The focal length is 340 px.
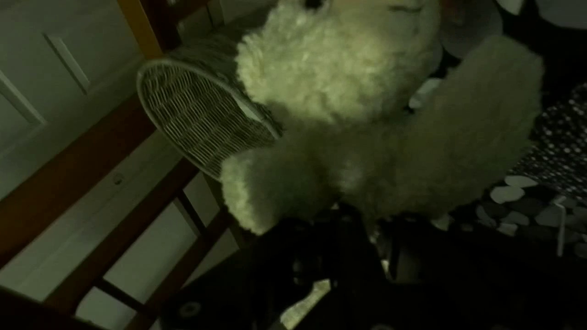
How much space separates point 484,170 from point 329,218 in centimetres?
6.0

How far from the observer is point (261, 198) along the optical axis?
0.411 feet

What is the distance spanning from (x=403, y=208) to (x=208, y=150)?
581mm

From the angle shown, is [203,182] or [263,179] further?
[203,182]

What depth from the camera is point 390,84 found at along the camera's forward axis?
0.387ft

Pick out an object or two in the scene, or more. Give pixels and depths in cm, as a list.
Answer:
- cream stuffed bear (357,137): 12.8 cm

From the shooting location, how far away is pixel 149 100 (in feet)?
1.81

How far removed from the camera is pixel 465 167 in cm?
12.1

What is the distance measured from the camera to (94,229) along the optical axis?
941mm

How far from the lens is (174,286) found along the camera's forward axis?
1.25 meters

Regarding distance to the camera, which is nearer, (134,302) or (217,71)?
(217,71)

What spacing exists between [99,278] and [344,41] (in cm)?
103.3

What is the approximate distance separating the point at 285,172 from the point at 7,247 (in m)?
0.84

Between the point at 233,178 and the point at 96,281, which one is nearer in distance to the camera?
the point at 233,178

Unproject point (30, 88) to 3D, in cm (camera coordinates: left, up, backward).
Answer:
(55.3, 16.2, -70.1)

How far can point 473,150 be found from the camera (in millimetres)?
117

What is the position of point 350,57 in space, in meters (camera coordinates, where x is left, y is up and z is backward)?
(-0.019, 0.038, -0.117)

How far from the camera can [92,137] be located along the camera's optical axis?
2.642 ft
